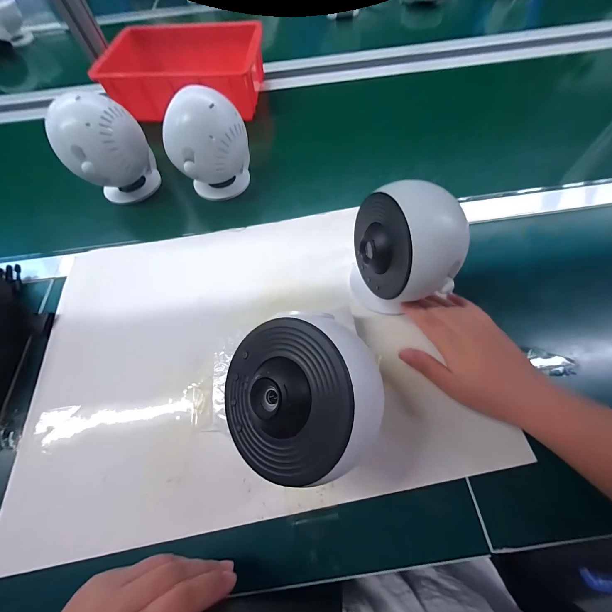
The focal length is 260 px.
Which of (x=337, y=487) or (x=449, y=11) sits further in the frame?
(x=449, y=11)

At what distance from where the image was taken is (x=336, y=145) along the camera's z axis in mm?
558

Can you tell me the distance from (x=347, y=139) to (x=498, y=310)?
45.4cm

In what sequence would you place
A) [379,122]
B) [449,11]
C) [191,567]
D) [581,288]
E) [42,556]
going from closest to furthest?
[191,567] → [42,556] → [581,288] → [379,122] → [449,11]

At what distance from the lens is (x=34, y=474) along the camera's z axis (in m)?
0.256

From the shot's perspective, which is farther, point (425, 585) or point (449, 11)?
point (449, 11)

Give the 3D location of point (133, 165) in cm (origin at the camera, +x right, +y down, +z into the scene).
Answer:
(-26.5, -21.6, 40.6)

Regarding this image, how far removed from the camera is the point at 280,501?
240mm

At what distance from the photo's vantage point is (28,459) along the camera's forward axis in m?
0.261

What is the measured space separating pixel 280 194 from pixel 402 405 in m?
0.382

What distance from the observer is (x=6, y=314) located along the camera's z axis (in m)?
0.332

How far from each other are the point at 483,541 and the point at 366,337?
0.654 ft

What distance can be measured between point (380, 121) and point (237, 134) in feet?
1.111

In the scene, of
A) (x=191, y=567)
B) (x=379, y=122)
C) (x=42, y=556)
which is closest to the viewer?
(x=191, y=567)

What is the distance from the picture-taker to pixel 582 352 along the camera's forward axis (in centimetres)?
29.0

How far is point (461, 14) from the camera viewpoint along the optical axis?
0.779 metres

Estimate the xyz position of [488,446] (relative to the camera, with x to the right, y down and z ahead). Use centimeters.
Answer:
(17.4, 13.5, 25.3)

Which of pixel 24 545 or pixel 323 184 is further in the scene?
pixel 323 184

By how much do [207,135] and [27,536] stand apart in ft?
1.488

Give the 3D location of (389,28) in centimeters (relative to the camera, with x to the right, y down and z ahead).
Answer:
(25.8, -85.5, 81.6)

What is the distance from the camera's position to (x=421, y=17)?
784mm

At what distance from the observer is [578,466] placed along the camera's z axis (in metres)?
0.220

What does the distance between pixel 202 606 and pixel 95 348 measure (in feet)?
0.917
